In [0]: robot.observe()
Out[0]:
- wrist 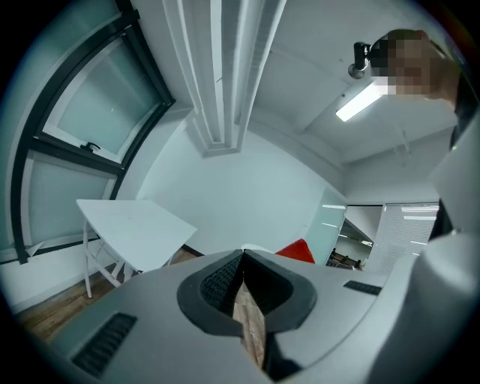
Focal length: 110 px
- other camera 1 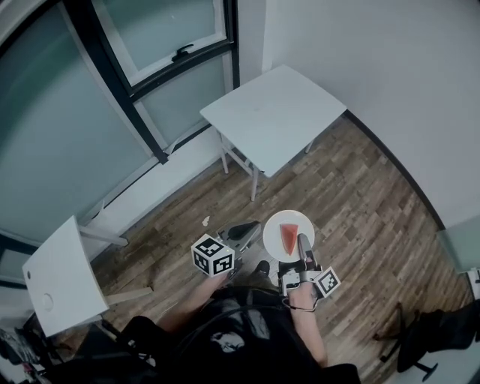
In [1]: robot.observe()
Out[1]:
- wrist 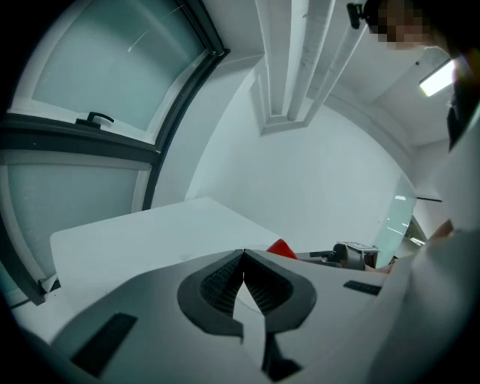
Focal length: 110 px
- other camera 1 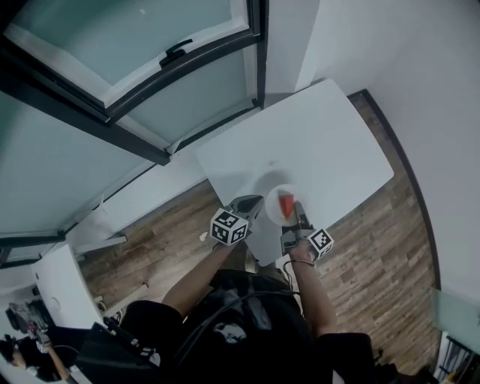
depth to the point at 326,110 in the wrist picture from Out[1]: 1.21 metres
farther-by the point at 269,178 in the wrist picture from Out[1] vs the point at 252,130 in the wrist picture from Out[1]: 0.29 metres
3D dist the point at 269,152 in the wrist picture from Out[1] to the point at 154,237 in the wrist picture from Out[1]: 1.46 metres
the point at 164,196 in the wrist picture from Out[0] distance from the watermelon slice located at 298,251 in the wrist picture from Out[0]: 1.62 metres
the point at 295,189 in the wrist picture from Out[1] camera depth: 1.35 metres
